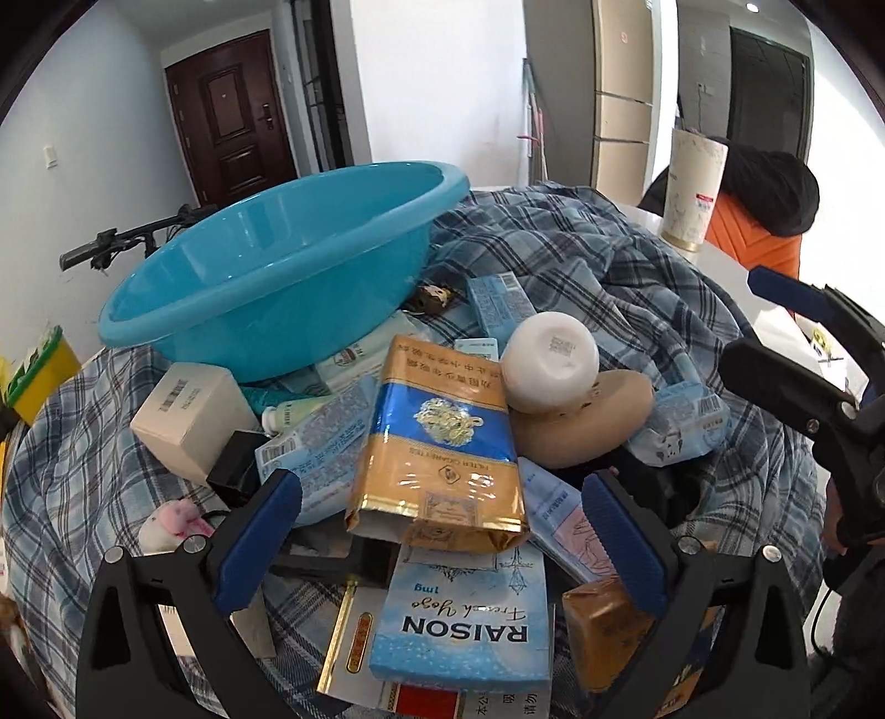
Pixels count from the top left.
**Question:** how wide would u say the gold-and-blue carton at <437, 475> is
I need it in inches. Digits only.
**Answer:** 2.1

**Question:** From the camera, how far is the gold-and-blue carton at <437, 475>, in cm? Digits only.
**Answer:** 10.2

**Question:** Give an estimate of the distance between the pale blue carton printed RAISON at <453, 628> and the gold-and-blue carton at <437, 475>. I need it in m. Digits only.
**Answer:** 0.051

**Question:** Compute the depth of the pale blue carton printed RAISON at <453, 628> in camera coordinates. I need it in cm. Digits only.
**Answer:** 8.4

